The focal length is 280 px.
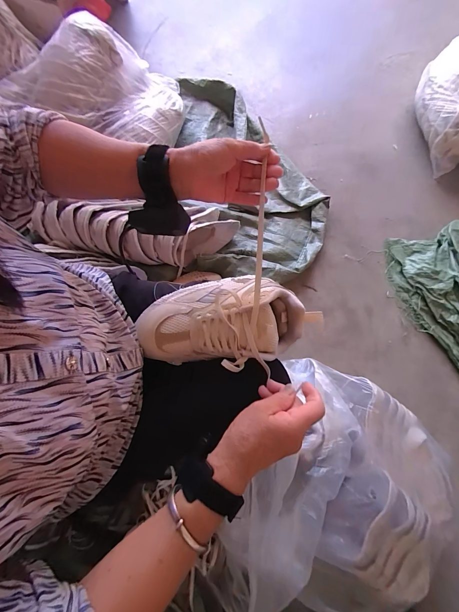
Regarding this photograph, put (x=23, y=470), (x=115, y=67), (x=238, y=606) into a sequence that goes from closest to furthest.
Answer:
(x=23, y=470) → (x=238, y=606) → (x=115, y=67)

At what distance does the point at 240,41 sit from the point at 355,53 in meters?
0.47

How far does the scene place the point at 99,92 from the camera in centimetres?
79.1

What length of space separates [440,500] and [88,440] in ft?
2.61

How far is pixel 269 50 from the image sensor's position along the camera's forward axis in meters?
1.09

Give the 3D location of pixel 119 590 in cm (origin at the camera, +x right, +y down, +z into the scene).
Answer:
(-9.4, 24.2, 23.8)

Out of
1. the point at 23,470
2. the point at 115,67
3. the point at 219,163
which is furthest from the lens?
the point at 115,67

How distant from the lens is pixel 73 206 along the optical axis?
716 mm

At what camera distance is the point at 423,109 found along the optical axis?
0.97 meters

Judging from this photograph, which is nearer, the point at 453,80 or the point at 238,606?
the point at 238,606

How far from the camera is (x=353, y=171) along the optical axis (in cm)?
100.7

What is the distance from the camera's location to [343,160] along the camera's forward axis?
1.01 metres

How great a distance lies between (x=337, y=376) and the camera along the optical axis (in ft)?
2.44

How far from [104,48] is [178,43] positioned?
0.49 meters

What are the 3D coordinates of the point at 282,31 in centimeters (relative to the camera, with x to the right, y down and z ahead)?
(21.5, -111.8, 113.9)

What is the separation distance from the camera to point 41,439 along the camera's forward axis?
230mm

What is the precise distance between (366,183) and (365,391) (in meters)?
0.74

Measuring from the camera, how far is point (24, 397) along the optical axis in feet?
0.76

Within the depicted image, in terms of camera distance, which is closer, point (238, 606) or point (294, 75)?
point (238, 606)

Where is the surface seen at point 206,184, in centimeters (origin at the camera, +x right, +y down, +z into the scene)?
(-2.8, -14.7, 33.8)

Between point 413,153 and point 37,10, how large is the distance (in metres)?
1.30

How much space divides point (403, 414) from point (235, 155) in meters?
0.72
